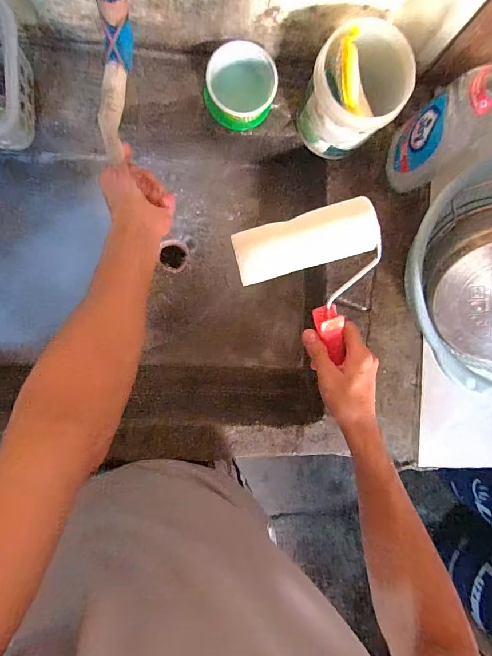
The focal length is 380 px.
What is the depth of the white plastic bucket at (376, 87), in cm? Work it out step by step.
Endpoints: (349, 20), (349, 153)
True size ~ 17.8 cm
Size in pixels = 153 - 20 = 133 px
Depth = focal length * true size / size in pixels = 380 * 17.8 / 133 = 50.9 cm
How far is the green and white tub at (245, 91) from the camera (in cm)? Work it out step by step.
Endpoints: (240, 40), (240, 132)
True size ~ 12.8 cm
Size in pixels = 132 - 40 = 92 px
Depth = focal length * true size / size in pixels = 380 * 12.8 / 92 = 52.9 cm
